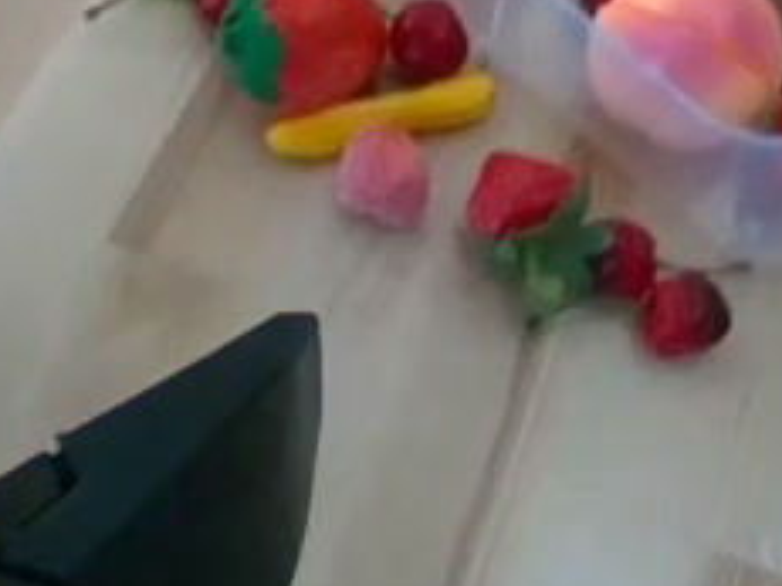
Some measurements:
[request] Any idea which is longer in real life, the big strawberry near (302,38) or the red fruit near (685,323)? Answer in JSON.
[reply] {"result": "big strawberry"}
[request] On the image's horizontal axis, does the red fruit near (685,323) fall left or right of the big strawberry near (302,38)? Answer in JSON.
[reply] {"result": "right"}
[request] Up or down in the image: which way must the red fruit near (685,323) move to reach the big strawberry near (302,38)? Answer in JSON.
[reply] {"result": "up"}
